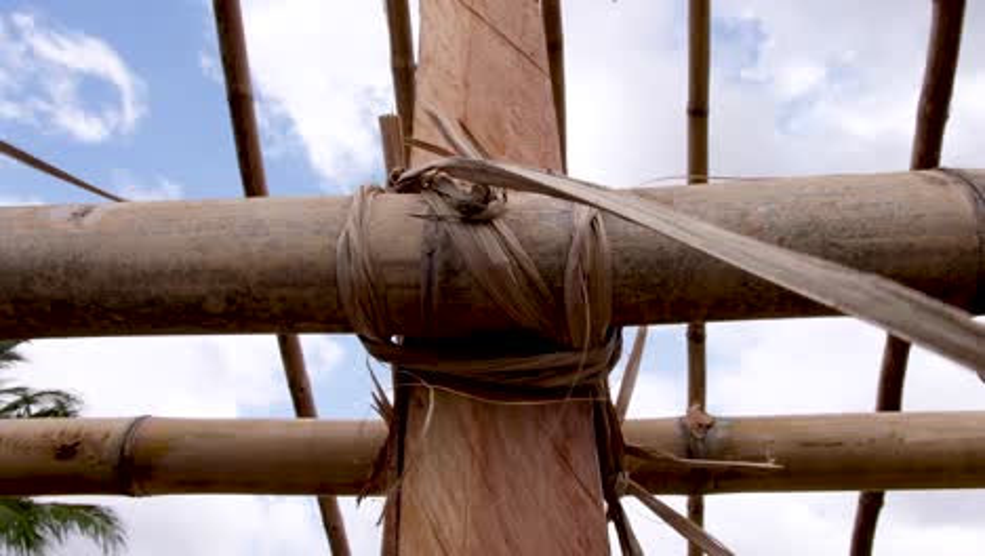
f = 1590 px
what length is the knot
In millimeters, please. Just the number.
180

